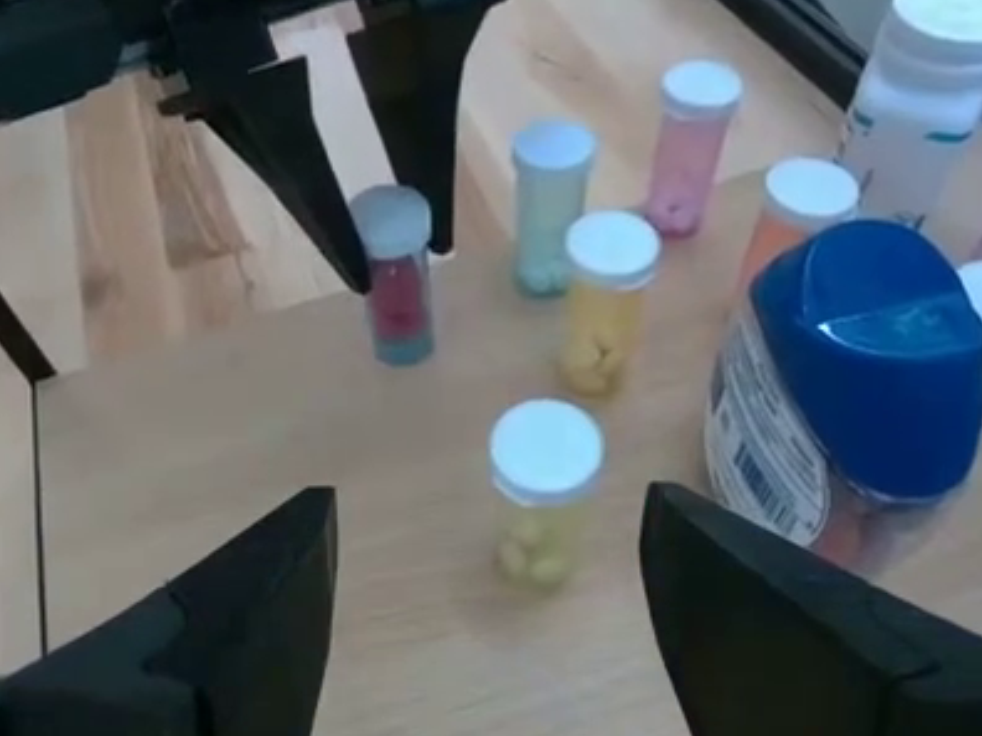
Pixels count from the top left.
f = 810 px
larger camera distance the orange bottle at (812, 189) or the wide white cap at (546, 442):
the orange bottle
